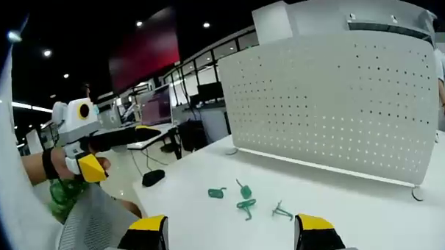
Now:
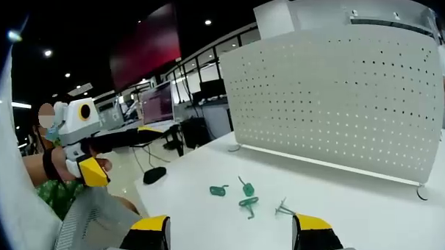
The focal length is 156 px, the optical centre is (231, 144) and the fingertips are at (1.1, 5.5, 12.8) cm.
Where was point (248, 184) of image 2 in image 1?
[245, 186]
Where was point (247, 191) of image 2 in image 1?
[245, 193]
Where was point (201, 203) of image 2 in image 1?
[200, 205]
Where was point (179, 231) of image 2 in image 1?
[179, 233]
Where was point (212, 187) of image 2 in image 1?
[211, 189]
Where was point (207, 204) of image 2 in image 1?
[205, 206]
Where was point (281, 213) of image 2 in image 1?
[278, 214]
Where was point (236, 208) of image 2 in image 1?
[234, 210]
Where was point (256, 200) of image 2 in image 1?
[253, 202]
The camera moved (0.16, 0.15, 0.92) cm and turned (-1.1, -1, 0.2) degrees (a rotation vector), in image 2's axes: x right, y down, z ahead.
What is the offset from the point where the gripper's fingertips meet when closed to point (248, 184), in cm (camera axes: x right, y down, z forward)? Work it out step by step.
In image 1: (245, 186)
Lens distortion: small
Corrected for the turn = (245, 186) rotated by (1.1, 1, -0.2) degrees = (248, 183)
Disparity in y = 183 − 184 = -1 px, too small to triangulate
Estimated depth ≈ 38.3 cm
Right of the camera = (x − centre x) × depth / focal length = (248 − 231) × 38.3 / 156 = 4.2 cm
Down from the camera = (y − centre y) × depth / focal length = (184 − 144) × 38.3 / 156 = 9.8 cm
Offset = (right, down, depth) − fingertips = (4.2, 9.8, 38.3) − (1.1, 5.5, 12.8) = (3.1, 4.3, 25.5) cm
Would closing now pinch that exact spot? no
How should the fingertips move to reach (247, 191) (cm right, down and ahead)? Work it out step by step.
In image 1: (245, 193)
Lens distortion: small
Corrected for the turn = (245, 193) rotated by (1.1, 1, -0.2) degrees = (248, 190)
Disparity in x = 248 − 247 = 1 px, too small to triangulate
Estimated depth ≈ 36.1 cm
Right of the camera ≈ 3.9 cm
Down from the camera ≈ 11.2 cm
Offset = (right, down, depth) − fingertips = (3.9, 11.2, 36.1) − (1.1, 5.5, 12.8) = (2.8, 5.7, 23.3) cm
Would closing now pinch that exact spot? no
